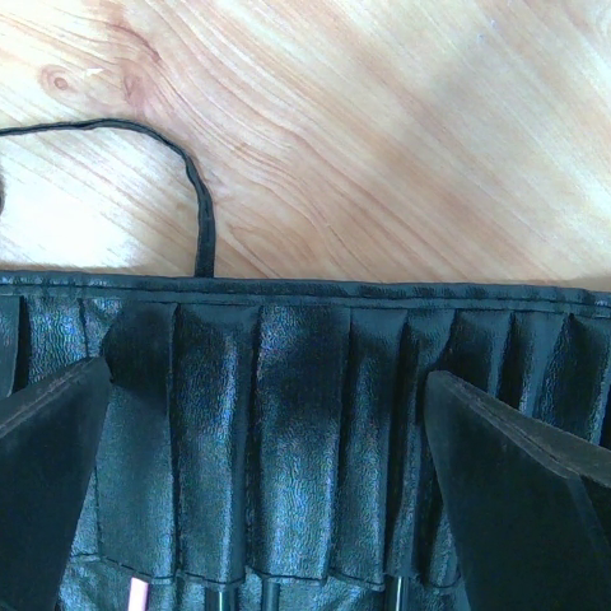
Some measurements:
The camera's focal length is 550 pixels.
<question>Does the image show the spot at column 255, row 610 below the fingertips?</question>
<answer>Yes.</answer>
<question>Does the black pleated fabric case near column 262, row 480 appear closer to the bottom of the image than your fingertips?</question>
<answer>Yes.</answer>
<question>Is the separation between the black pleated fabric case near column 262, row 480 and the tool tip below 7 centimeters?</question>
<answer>Yes.</answer>
